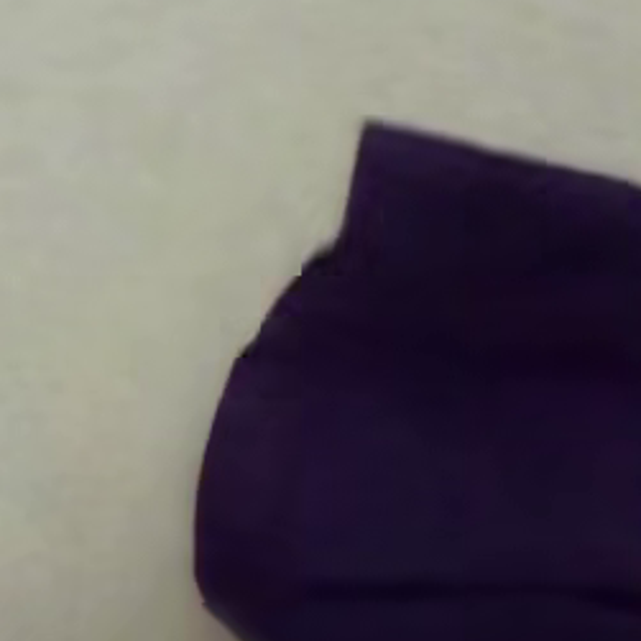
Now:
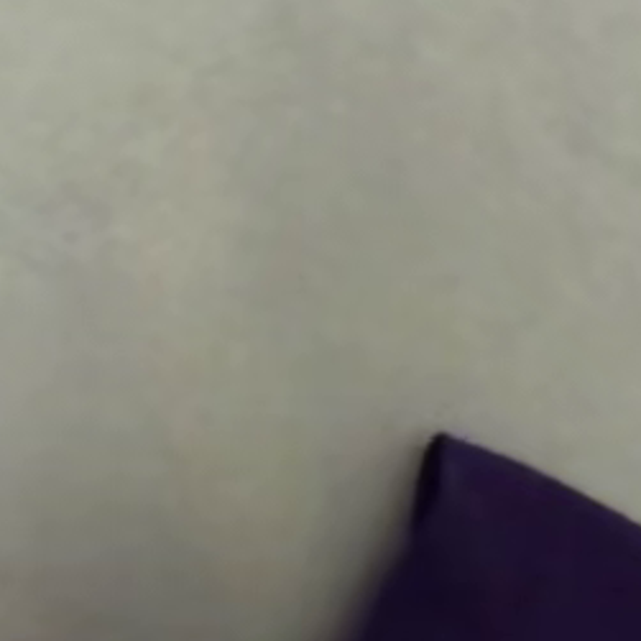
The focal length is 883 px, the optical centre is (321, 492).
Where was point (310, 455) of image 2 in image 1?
[259, 162]
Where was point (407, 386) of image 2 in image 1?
[321, 121]
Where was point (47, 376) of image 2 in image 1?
[88, 145]
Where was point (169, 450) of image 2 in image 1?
[167, 169]
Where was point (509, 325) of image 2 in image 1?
[391, 82]
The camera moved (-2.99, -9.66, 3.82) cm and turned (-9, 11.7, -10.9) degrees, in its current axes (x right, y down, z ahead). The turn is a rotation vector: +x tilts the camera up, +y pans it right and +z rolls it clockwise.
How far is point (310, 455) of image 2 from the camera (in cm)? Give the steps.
Same point in image 1: (259, 162)
Lens distortion: too large to triangulate
Depth ≈ 12.2 cm
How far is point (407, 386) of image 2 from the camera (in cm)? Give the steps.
Same point in image 1: (321, 121)
Lens distortion: too large to triangulate
Depth ≈ 12.9 cm
